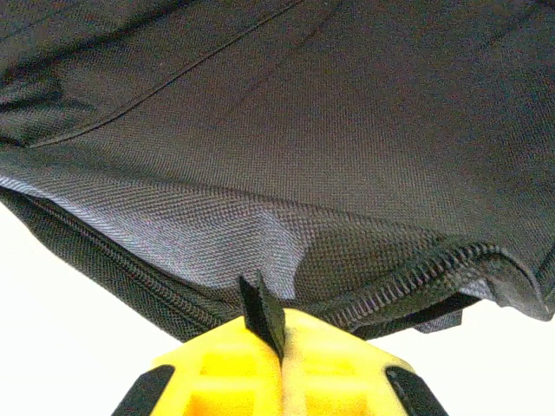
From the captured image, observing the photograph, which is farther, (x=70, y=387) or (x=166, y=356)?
(x=70, y=387)

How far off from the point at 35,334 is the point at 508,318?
35.2 centimetres

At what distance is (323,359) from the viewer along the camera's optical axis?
0.072 meters

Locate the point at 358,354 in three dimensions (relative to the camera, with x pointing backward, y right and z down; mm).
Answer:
(-69, 17, 30)

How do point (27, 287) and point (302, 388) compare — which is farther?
point (27, 287)

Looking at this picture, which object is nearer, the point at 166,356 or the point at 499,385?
the point at 166,356

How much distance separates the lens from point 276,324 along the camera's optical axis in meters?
0.074

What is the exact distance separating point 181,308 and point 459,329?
19.1cm

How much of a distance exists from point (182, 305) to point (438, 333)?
0.181m

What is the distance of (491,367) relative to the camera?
22.3 cm

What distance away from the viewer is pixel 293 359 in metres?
0.067

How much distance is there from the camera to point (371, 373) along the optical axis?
0.062 m

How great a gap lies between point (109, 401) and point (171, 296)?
0.184 meters

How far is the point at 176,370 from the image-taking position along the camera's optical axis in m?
0.063

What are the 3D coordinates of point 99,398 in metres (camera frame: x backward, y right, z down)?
(-0.258, -0.135, 0.145)

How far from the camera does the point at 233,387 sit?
0.192ft

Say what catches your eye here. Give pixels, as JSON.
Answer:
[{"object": "zipper", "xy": [408, 277]}]

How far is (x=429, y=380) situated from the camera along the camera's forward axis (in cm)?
22.7
